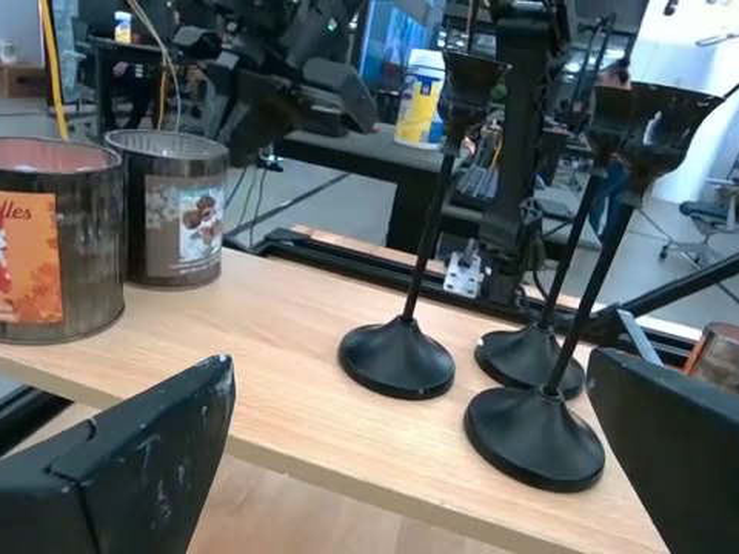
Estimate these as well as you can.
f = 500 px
- I need to line up with the orange label seen at <3, 220>. How far sideways? A rough figure will do.
- left: 7 inches
- Measured only along the gripper's pointing direction, how far away from the fingertips is the orange label seen at <3, 220>? A rough figure will do.
- 5 inches
